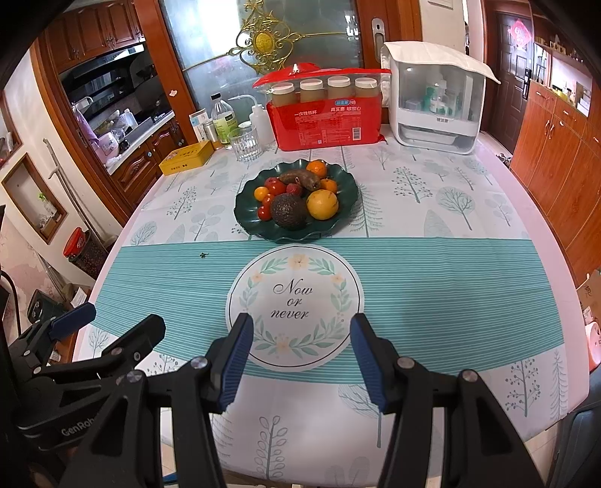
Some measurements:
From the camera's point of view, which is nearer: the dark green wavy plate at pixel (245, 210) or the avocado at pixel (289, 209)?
The avocado is closest.
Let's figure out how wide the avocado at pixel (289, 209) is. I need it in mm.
Just about 60 mm.
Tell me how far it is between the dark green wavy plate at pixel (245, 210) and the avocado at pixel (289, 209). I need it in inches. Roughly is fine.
~5 in
